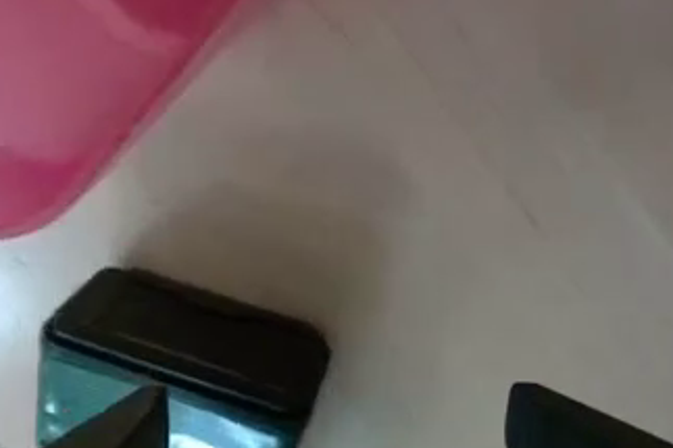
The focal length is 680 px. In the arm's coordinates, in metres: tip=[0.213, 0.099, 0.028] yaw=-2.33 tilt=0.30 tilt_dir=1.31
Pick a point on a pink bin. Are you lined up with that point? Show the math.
Pink bin: pixel (42, 17)
Going straight down, the gripper lands at: (376, 292)
Offset right in the image ≈ -0.063 m
Offset up in the image ≈ 0.056 m
Image right, in the arm's axes = (cos(yaw), sin(yaw)) = (cos(-2.33), sin(-2.33)) = (-0.688, -0.725)
Image up, in the arm's axes = (-sin(yaw), cos(yaw)) = (0.725, -0.688)
Move = offset right * image right + offset up * image up = -0.063 * (-0.688, -0.725) + 0.056 * (0.725, -0.688) = (0.084, 0.007) m
New position = tip + move = (0.213, 0.099) + (0.084, 0.007) = (0.297, 0.106) m
Distance to move = sqrt(0.084^2 + 0.007^2) = 0.084 m
Lined up (within 0.02 m)? 0.084 >= 0.02, so no
